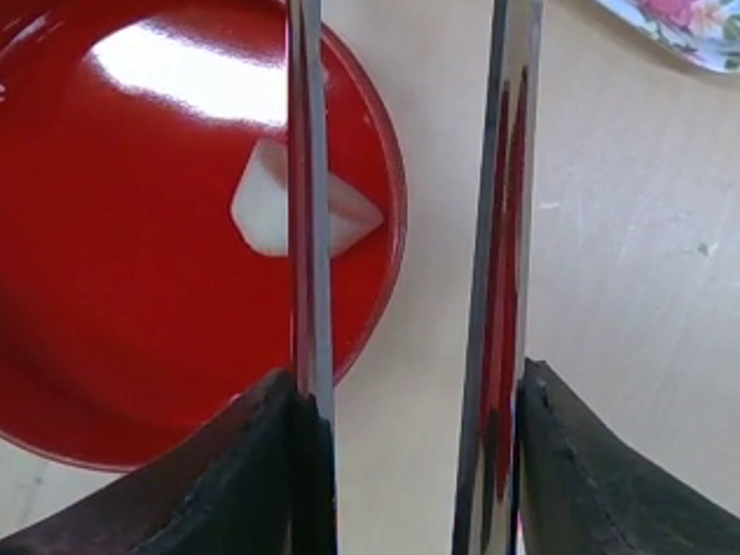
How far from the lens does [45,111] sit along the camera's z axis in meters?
0.22

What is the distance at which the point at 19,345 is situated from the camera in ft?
0.73

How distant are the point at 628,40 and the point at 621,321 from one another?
0.227 feet

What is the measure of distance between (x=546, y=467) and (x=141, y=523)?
0.04 metres

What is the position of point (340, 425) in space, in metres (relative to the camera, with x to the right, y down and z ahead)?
(-0.007, 0.037, 0.232)

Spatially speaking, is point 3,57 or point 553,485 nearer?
point 553,485

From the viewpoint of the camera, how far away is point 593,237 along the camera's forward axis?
22.6 cm

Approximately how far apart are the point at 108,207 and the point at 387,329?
7.3 cm

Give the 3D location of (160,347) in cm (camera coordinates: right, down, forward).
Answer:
(-5.0, 1.7, 22.9)

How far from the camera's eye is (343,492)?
23.4cm

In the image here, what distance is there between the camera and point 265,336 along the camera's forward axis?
0.23 m

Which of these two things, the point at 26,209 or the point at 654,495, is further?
the point at 26,209

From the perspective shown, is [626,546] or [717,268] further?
[717,268]

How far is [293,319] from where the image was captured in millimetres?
202

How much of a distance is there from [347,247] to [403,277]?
0.80 inches

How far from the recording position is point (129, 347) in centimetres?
22.9

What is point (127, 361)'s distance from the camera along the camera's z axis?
229 millimetres

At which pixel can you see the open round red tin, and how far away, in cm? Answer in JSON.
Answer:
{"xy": [40, 237], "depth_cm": 22.6}
